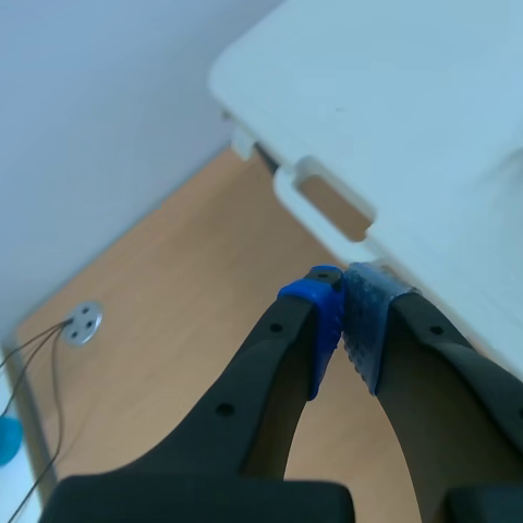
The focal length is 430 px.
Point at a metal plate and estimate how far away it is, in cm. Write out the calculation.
Pixel: (86, 316)
Edges: (66, 342), (99, 304)
Span in pixels = sqrt((99 - 66)**2 + (342 - 304)**2) = 50 px
True span ~ 7.8 cm
Depth = focal length * true span / span in pixels = 430 * 7.8 / 50 = 67.1 cm
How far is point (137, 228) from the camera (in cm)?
73.3
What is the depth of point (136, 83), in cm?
61.0
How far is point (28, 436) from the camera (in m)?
0.614
